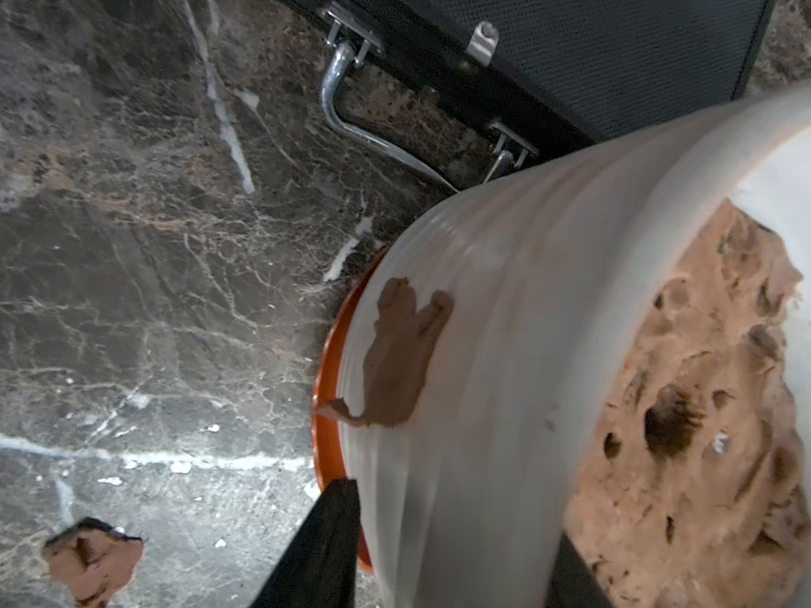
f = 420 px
Operator: Please say if the lumpy brown mass @ column 686, row 517 is on the left or right of the tool.
Robot: right
Operator: What distance is the metal handle @ column 345, row 52 from the robot's fingertips? In centimetres, please.
Robot: about 17 centimeters
Operator: How far should the end effector advance along its axis to be level with the lumpy brown mass @ column 686, row 517? In centimetres, please.
Robot: about 2 centimeters
Operator: Up or down from the gripper's aim in the wrist cam: how far to the lumpy brown mass @ column 686, row 517? In centimetres, please.
Robot: down: 4 centimeters
